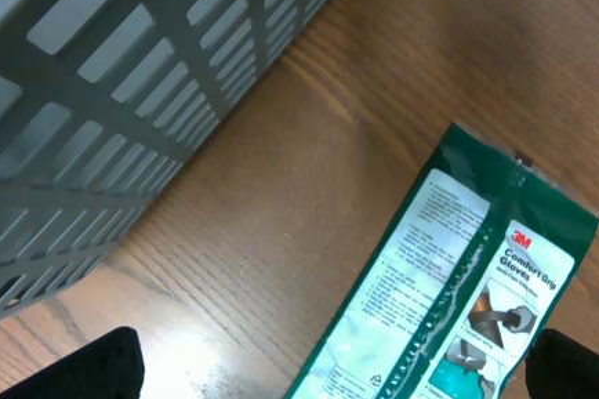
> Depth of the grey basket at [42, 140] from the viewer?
approximately 12.7 cm
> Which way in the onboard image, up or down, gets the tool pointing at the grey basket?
up
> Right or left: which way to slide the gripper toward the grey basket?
left
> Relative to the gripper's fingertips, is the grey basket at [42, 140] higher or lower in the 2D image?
higher
